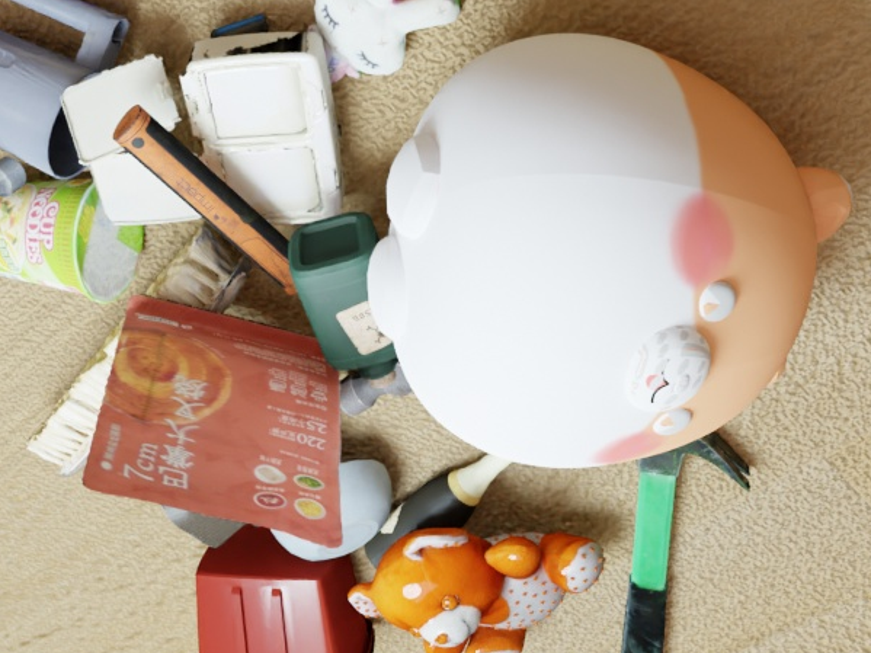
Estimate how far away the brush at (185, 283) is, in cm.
106.0
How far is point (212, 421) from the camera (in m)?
0.84
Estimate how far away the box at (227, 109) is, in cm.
93.9
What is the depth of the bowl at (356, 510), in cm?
106.9
